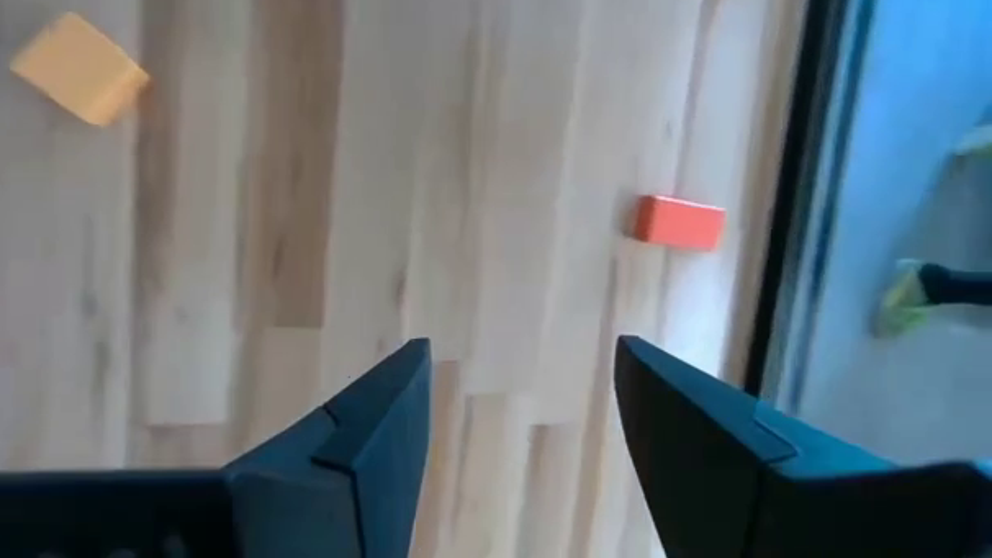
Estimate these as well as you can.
**Could you estimate how far the orange block at (681, 225) is from the camera? Tell me briefly.**
Roughly 35.0 cm from the viewpoint.

**Robot, how far forward along the gripper's pointing direction is the pale orange cube at (72, 63) from your fingertips? Tell me briefly.**
Approximately 11.9 cm.

**For the pale orange cube at (72, 63), give the up-or-down offset from the gripper's boresight in the wrist image. Tell me briefly.**
You need 5.8 cm up.

**Q: lateral offset of the orange block at (681, 225) from the end effector's fingertips. Tell me briefly.**
Around 12.4 cm right.

